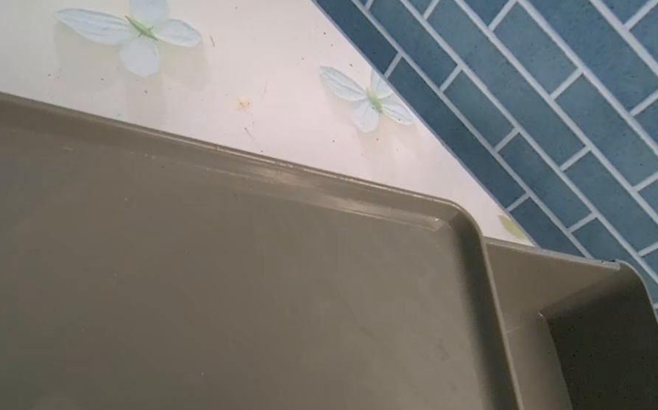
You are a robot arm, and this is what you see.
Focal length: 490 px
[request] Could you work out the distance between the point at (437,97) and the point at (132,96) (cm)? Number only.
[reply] 35
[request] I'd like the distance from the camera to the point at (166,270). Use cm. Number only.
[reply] 13
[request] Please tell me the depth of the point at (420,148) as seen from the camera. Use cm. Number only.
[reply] 55
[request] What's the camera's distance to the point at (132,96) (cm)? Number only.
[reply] 41
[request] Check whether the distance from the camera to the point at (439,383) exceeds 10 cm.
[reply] Yes.
